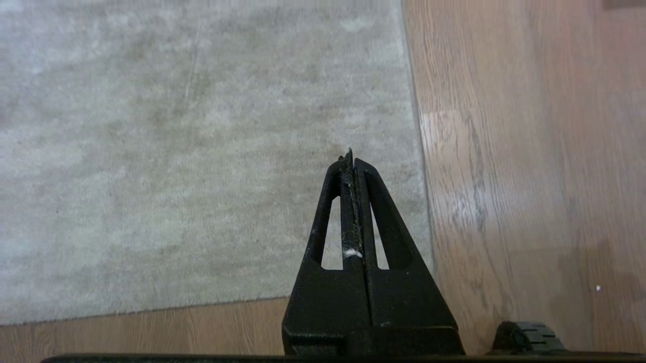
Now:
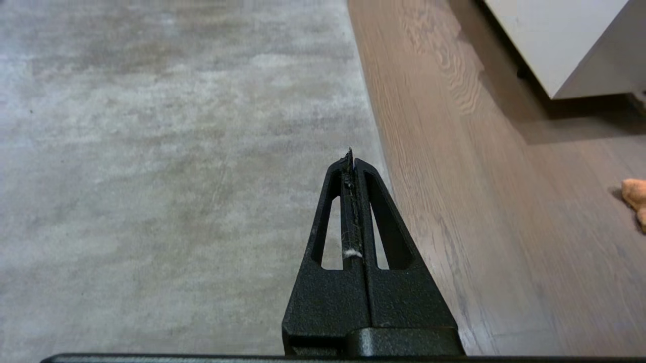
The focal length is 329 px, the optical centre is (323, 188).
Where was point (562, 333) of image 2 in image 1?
[584, 250]
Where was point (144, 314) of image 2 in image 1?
[131, 232]
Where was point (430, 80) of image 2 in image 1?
out of view
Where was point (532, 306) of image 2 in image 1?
[557, 222]
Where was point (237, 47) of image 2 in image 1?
out of view
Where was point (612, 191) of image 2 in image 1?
out of view
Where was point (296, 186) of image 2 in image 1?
[290, 75]
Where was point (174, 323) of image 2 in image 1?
[165, 241]
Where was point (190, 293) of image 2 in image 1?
[176, 210]
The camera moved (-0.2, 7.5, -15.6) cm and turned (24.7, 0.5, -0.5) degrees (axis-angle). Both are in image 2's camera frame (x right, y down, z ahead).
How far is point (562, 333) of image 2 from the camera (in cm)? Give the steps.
Same point in image 1: (584, 250)
Lens distortion: small
With the camera's turn undone = (584, 250) rotated by (-24.7, -0.5, 0.5) degrees = (631, 423)
Disparity in y = 423 − 333 = 90 px
Pixels from centre = 423 − 188 = 235 px
Depth = (focal length × move down − pixels from centre × move ahead) / disparity = (329 × 7.5 − 235 × (-15.6)) / 90 = (2467.5 − (-3666)) / 90 = 6133.5 / 90 = 68.2 cm
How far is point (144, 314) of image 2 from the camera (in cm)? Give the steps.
Same point in image 1: (131, 232)
Lens distortion: small
With the camera's turn undone = (131, 232) rotated by (-24.7, -0.5, 0.5) degrees = (92, 395)
Disparity in y = 395 − 314 = 81 px
Pixels from centre = 395 − 188 = 207 px
Depth = (focal length × move down − pixels from centre × move ahead) / disparity = (329 × 7.5 − 207 × (-15.6)) / 81 = (2467.5 − (-3229.2)) / 81 = 5696.7 / 81 = 70.3 cm
